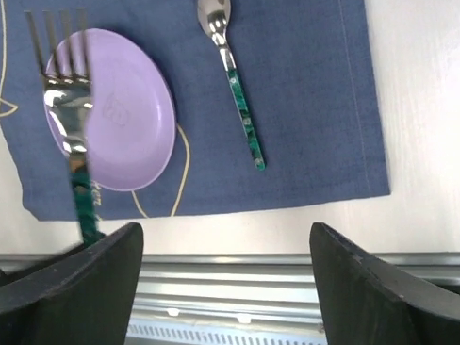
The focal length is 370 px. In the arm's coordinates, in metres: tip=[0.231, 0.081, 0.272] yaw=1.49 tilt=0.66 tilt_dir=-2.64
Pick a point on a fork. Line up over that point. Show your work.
Fork: pixel (72, 118)
Spot straight below the gripper: (327, 119)
Error right in the picture ≈ -0.107 m
Error up in the picture ≈ 0.029 m
Picture right, in the arm's axes = (cos(yaw), sin(yaw)) = (cos(1.49), sin(1.49)) = (0.081, 0.997)
Picture up, in the arm's axes = (-sin(yaw), cos(yaw)) = (-0.997, 0.081)
Move = error right × picture right + error up × picture up = -0.107 × (0.081, 0.997) + 0.029 × (-0.997, 0.081) = (-0.038, -0.104) m
Target = tip + move = (0.231, 0.081) + (-0.038, -0.104) = (0.193, -0.023) m
Distance to move = √((-0.038)² + (-0.104)²) = 0.111 m
Already lined up (within 0.02 m)? 0.111 ≥ 0.02, so no
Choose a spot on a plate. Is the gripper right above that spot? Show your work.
Plate: pixel (131, 127)
Spot straight below the gripper: (327, 119)
Error right in the picture ≈ -0.243 m
Error up in the picture ≈ -0.031 m
Picture right, in the arm's axes = (cos(yaw), sin(yaw)) = (cos(1.49), sin(1.49)) = (0.081, 0.997)
Picture up, in the arm's axes = (-sin(yaw), cos(yaw)) = (-0.997, 0.081)
Move = error right × picture right + error up × picture up = -0.243 × (0.081, 0.997) + (-0.031) × (-0.997, 0.081) = (0.011, -0.245) m
Target = tip + move = (0.231, 0.081) + (0.011, -0.245) = (0.242, -0.164) m
Distance to move = √(0.011² + (-0.245)²) = 0.245 m
Lined up (within 0.02 m)? 0.245 ≥ 0.02, so no
